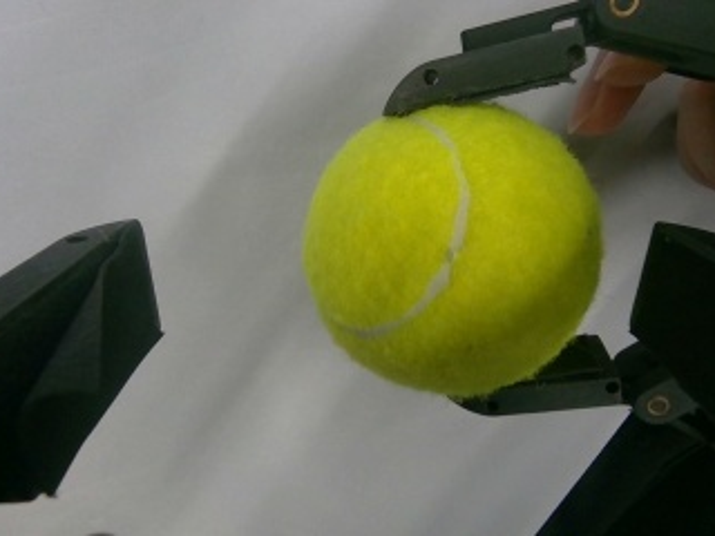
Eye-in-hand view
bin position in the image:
not visible
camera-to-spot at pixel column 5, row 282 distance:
0.065 m
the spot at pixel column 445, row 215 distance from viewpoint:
0.090 m
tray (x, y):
tray not visible
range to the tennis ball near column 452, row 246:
0.090 m
